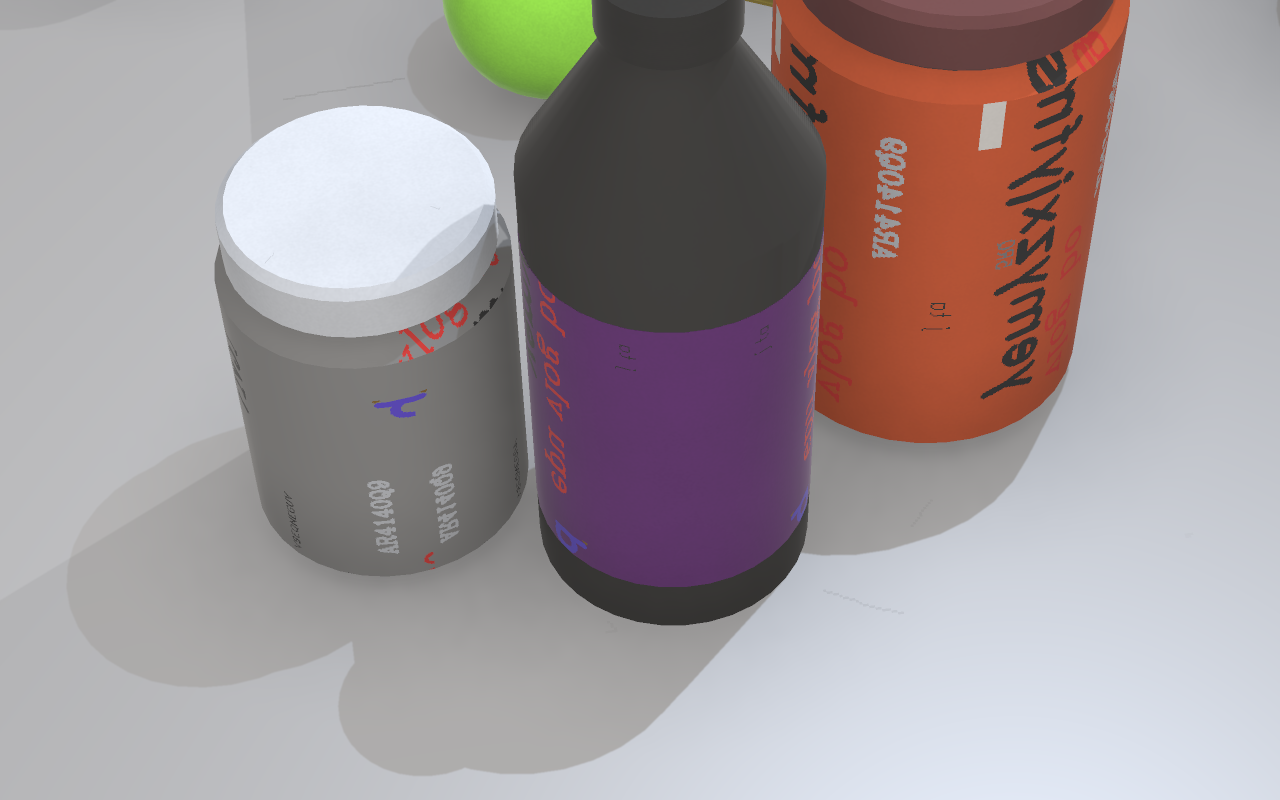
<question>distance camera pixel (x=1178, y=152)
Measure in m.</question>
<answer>0.691 m</answer>
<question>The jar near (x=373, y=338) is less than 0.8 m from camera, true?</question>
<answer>yes</answer>
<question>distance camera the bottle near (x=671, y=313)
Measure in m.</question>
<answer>0.507 m</answer>
